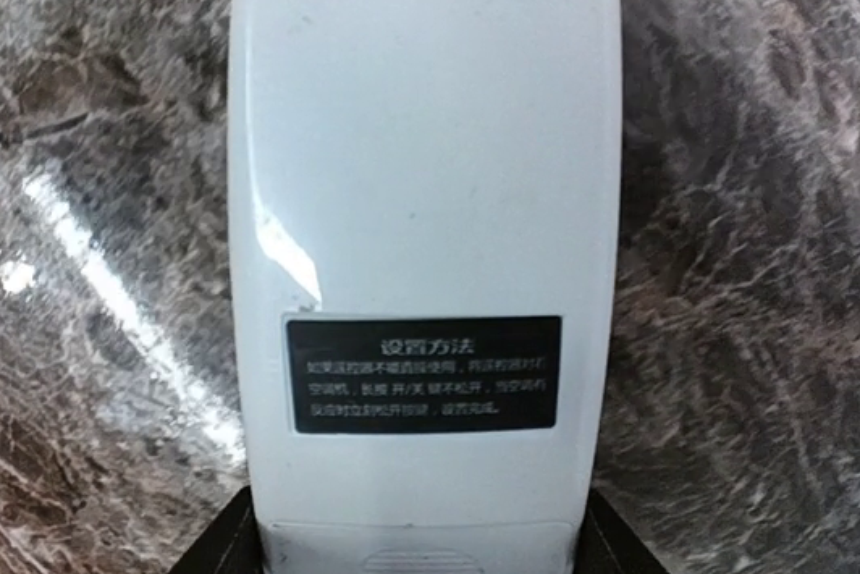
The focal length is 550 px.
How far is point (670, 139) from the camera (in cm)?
11.6
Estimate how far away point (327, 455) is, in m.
0.07
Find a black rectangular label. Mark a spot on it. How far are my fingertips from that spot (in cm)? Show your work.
Where the fingertips would meet: at (419, 518), depth: about 9.4 cm
Black rectangular label: at (471, 374), depth: about 7.2 cm
Ahead = object depth - fingertip depth = 7.2 - 9.4 = -2.2 cm
Right of the fingertips: about 0.7 cm
Down from the fingertips: about -3.4 cm
Total distance = sqrt(ahead^2 + right^2 + down^2) = sqrt((-2.2)^2 + 0.7^2 + (-3.4)^2) = 4.1 cm
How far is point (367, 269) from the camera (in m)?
0.07
